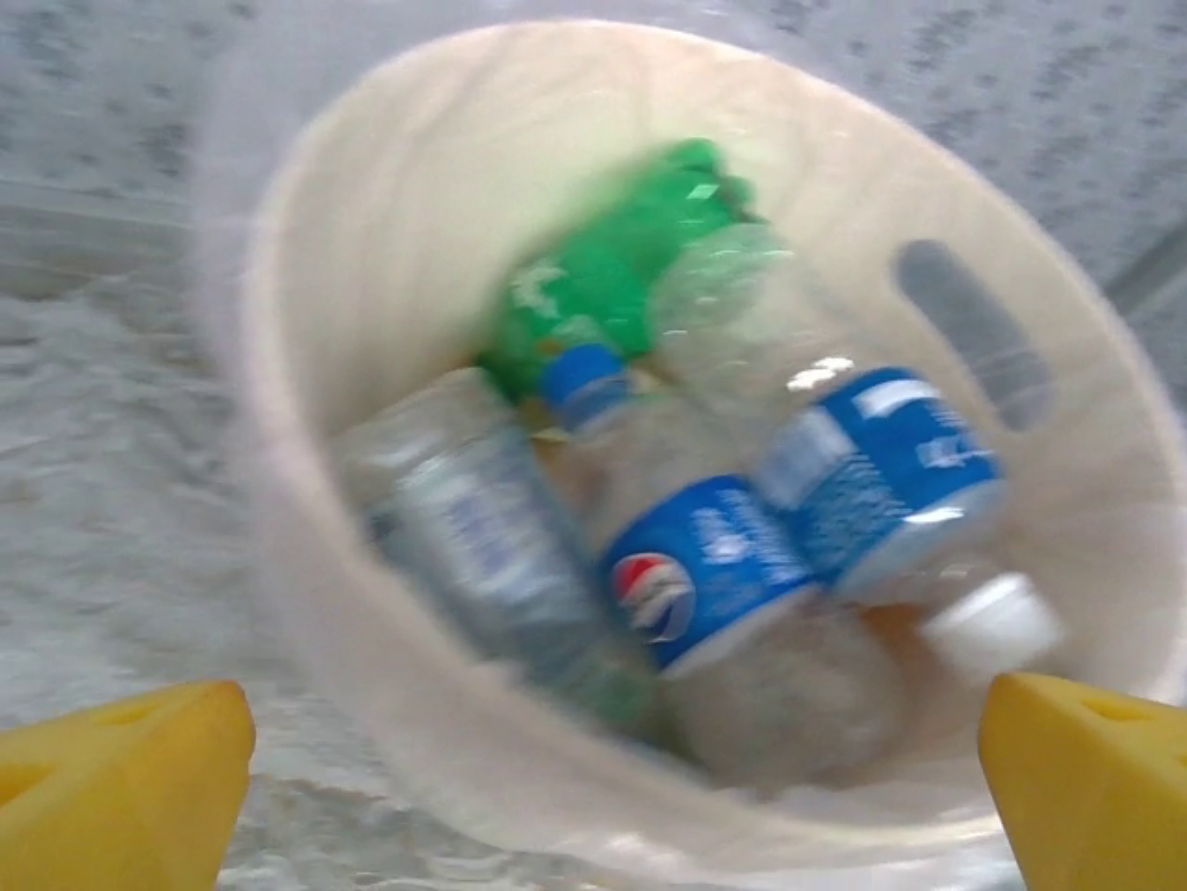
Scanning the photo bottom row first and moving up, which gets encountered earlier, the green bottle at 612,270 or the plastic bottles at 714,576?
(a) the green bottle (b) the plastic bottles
(b) the plastic bottles
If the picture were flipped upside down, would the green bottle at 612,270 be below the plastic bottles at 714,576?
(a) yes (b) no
(a) yes
